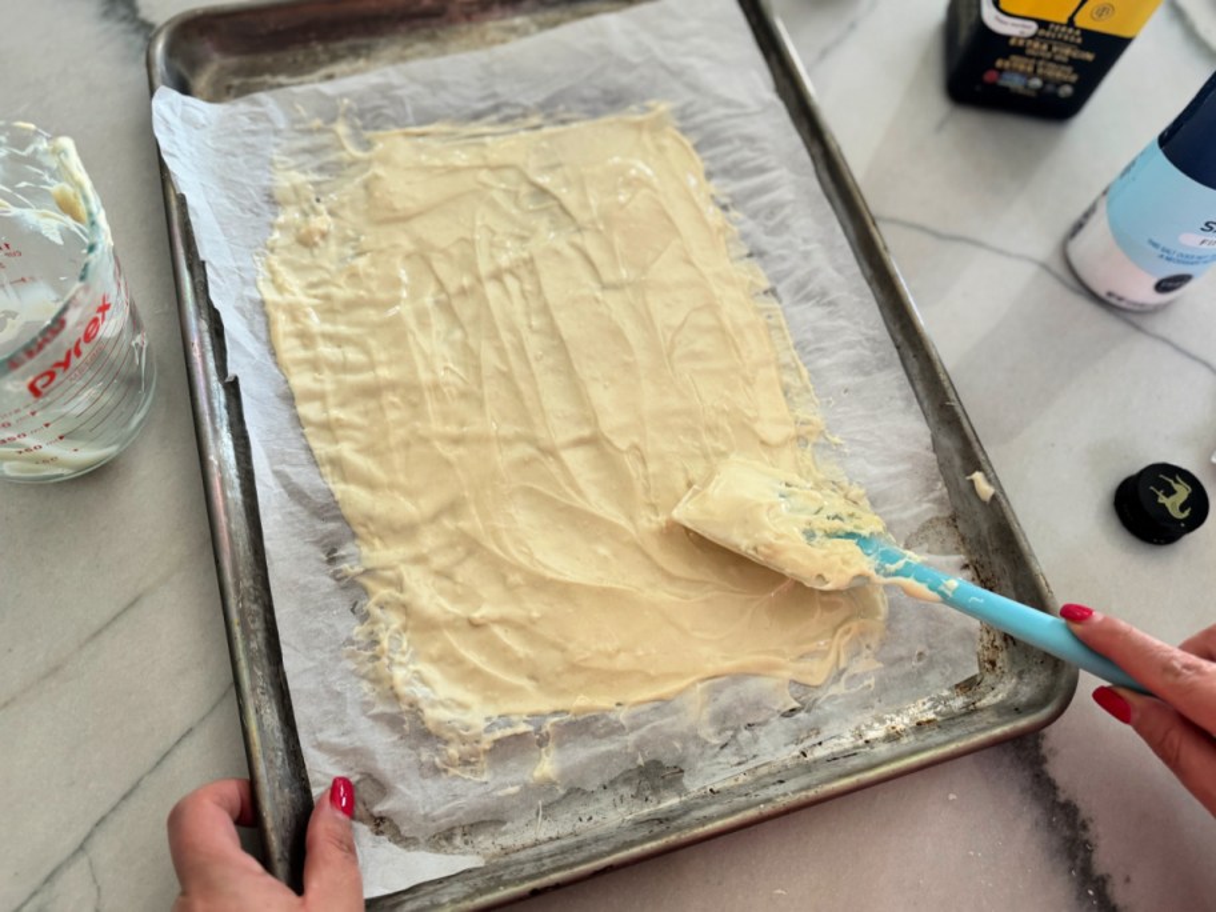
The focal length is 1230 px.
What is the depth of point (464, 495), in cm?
54.4
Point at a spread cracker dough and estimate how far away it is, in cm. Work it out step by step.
Location: (543, 418)
Edge pixels: (415, 130), (666, 695)
Apparent size = sqrt((666 - 415)**2 + (695 - 130)**2) = 618 px
Real size ~ 28.2 cm
Depth = focal length * real size / apparent size = 1230 * 28.2 / 618 = 56.1 cm
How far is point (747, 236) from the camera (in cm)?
61.3
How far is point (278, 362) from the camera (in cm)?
56.4
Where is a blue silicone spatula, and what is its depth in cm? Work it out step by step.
Location: (856, 552)
Edge pixels: (696, 488), (1140, 688)
Apparent size = sqrt((1140 - 696)**2 + (688 - 488)**2) = 487 px
Real size ~ 20.2 cm
Depth = focal length * real size / apparent size = 1230 * 20.2 / 487 = 51.0 cm
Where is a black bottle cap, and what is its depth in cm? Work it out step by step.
Location: (1162, 503)
Edge pixels: (1115, 503), (1207, 503)
Apparent size = 1207 - 1115 = 92 px
Real size ~ 4.2 cm
Depth = focal length * real size / apparent size = 1230 * 4.2 / 92 = 56.2 cm
